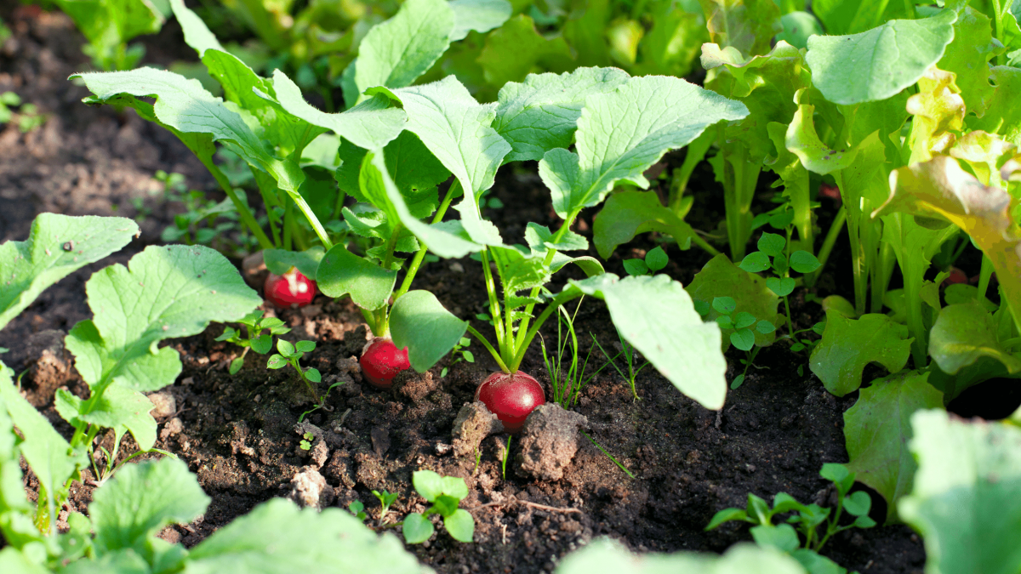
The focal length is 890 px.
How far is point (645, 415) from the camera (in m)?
0.37
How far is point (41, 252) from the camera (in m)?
0.33
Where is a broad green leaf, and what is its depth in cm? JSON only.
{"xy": [188, 115], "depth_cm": 36.2}
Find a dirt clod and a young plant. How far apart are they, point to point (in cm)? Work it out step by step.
Dirt clod: at (550, 441), depth ≈ 34.3 cm
Young plant: at (803, 518), depth ≈ 30.1 cm
Offset in the image plane ≈ 8.6 cm
Depth offset = 34.3 - 30.1 = 4.2 cm
Distance = sqrt(offset in the image plane^2 + depth offset^2) = sqrt(8.6^2 + 4.2^2) = 9.6 cm
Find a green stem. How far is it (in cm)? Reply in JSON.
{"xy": [424, 248], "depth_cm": 38.1}
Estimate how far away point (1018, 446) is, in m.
0.25
